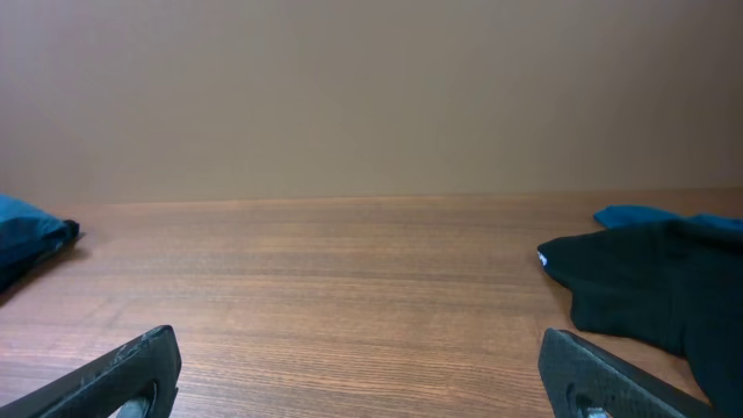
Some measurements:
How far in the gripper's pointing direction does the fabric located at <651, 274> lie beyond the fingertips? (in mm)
229 millimeters
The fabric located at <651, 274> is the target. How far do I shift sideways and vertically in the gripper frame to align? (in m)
0.271 meters to the right, 0.136 meters down
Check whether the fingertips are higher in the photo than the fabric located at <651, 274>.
no
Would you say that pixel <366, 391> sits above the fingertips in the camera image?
no
